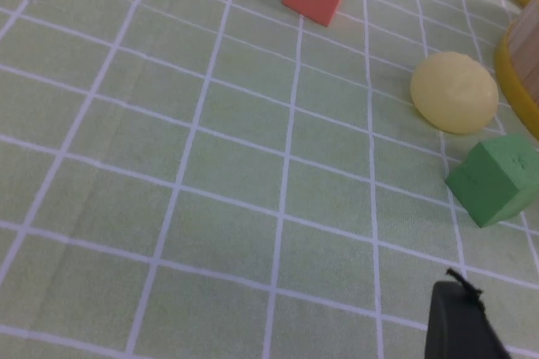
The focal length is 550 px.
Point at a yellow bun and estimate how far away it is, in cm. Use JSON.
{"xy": [452, 85], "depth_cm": 32.8}
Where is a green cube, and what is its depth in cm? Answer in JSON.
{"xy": [504, 175], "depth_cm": 28.1}
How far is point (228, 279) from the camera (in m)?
0.221
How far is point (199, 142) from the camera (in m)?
0.262
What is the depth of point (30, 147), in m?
0.226
